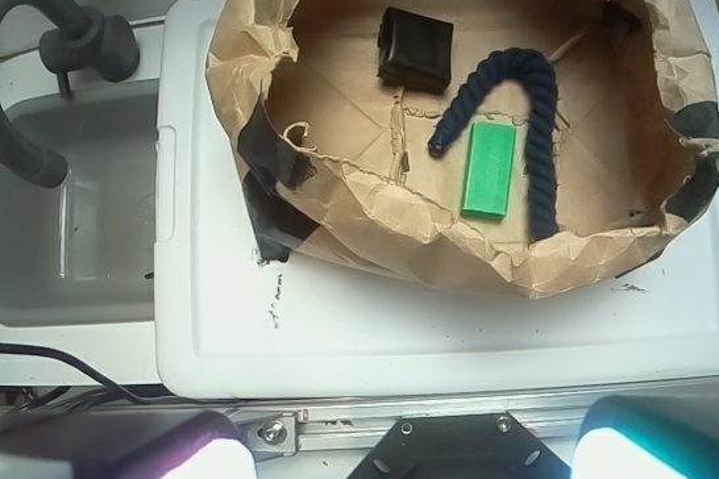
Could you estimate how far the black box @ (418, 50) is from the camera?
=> 27 centimetres.
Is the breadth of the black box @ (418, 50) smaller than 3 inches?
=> Yes.
